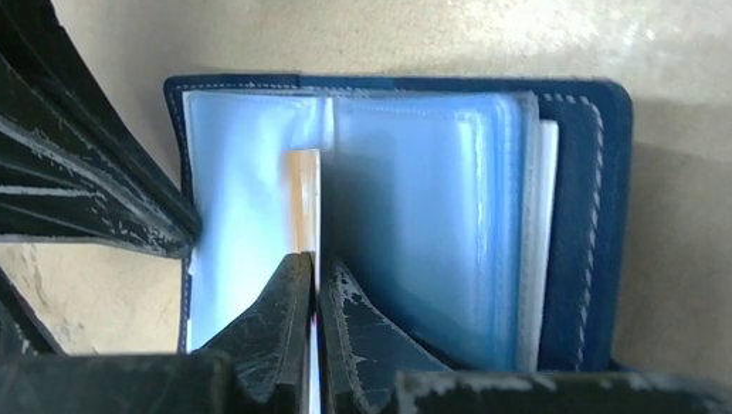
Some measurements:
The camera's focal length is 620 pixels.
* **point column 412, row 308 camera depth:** 5.2 inches
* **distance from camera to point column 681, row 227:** 4.3 inches
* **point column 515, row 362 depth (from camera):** 4.5 inches
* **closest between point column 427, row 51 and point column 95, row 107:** Point column 427, row 51
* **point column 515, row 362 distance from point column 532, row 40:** 2.4 inches
